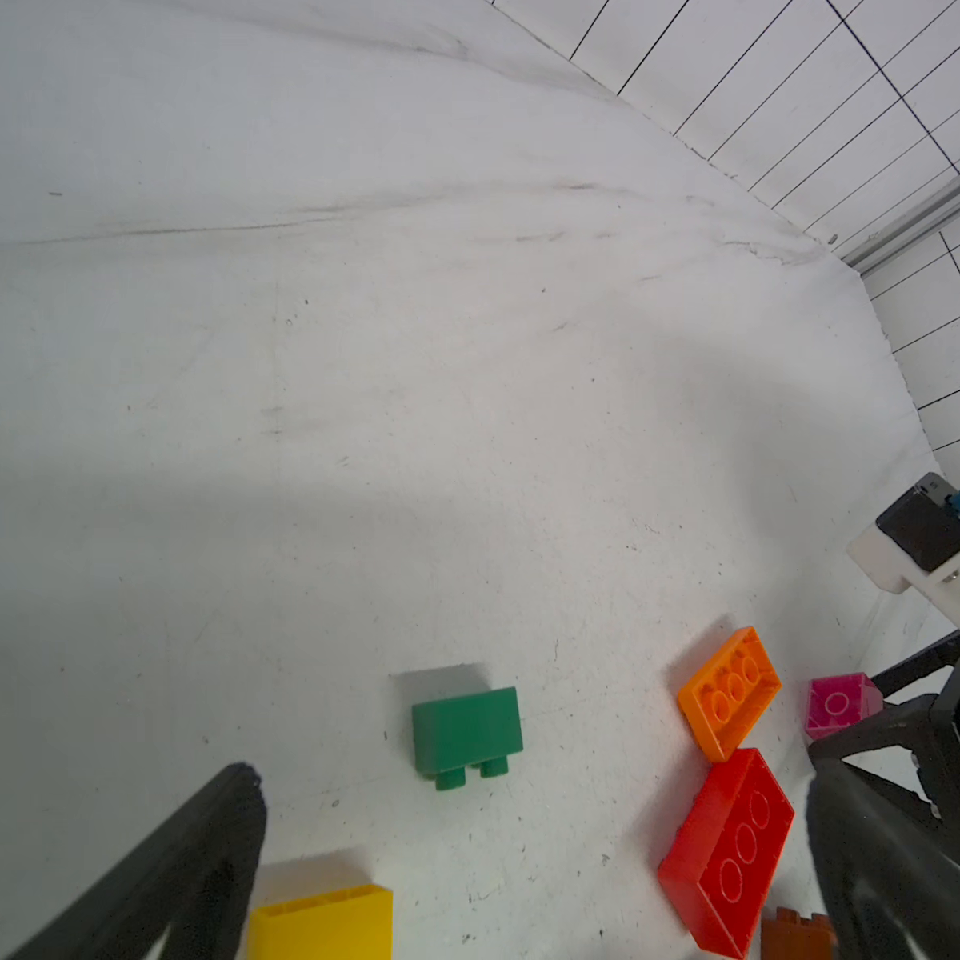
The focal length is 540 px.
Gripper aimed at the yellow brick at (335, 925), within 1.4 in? nope
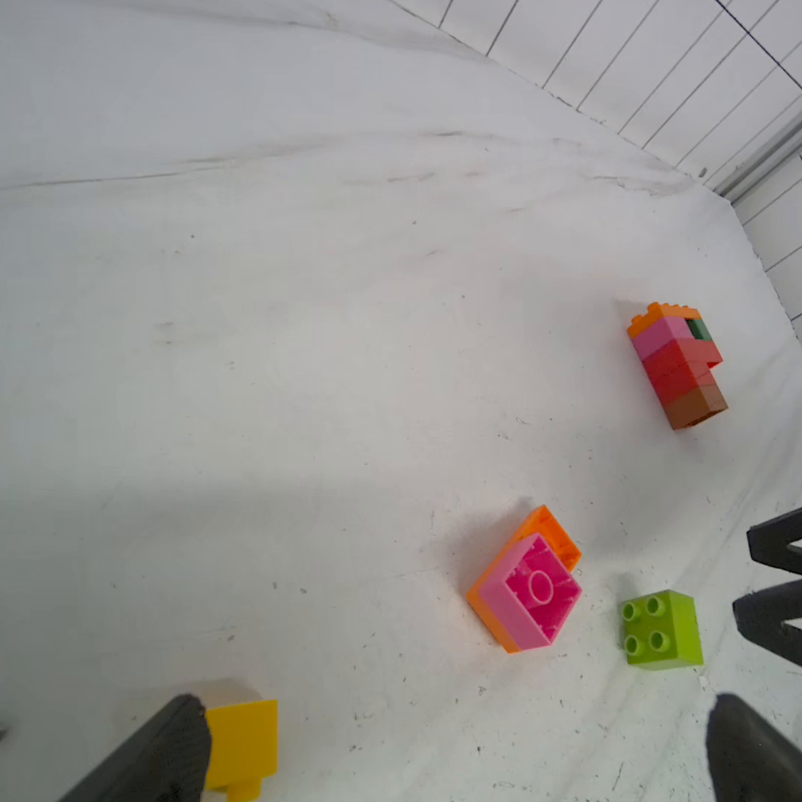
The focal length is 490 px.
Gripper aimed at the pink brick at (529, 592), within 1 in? nope
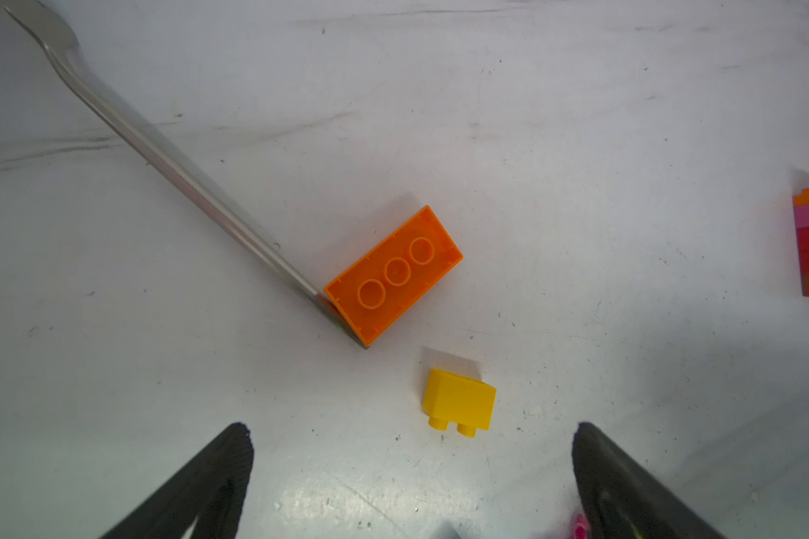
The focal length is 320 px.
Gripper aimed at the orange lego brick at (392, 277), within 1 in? yep
